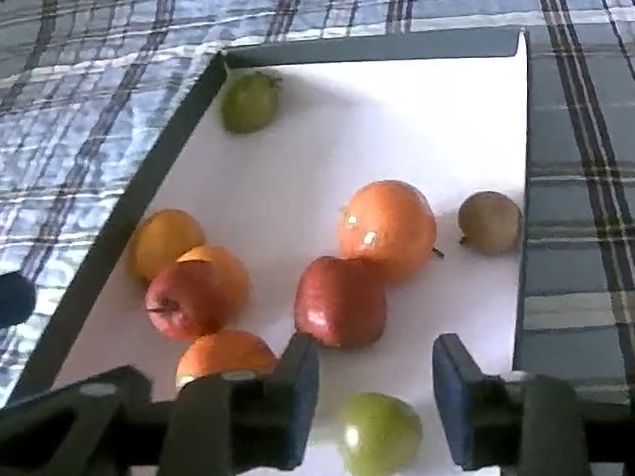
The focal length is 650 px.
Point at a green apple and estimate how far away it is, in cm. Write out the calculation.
Location: (380, 436)
Endpoints: (341, 438), (422, 438)
Apparent size = 422 − 341 = 81 px
True size ≈ 2.5 cm
Depth = focal length × true size / apparent size = 650 × 2.5 / 81 = 20.1 cm
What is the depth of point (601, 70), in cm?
33.8
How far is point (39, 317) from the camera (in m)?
0.289
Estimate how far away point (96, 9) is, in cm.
50.2
